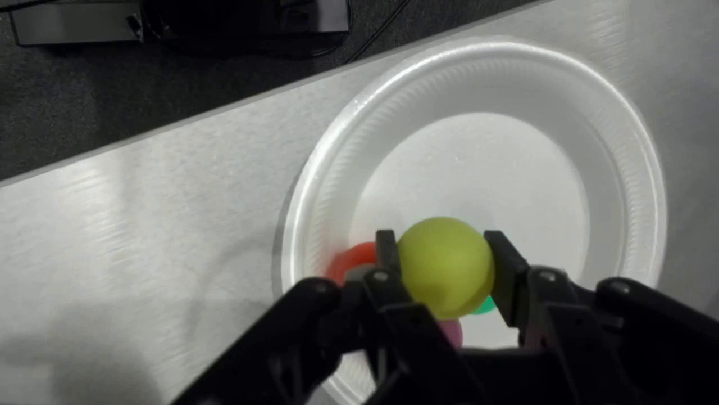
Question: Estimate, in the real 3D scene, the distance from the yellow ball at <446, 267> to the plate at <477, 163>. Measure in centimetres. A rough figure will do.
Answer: 11 centimetres

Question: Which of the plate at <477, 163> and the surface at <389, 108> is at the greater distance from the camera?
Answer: the plate at <477, 163>

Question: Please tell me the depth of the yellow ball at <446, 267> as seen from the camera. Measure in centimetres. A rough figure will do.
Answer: 15 centimetres

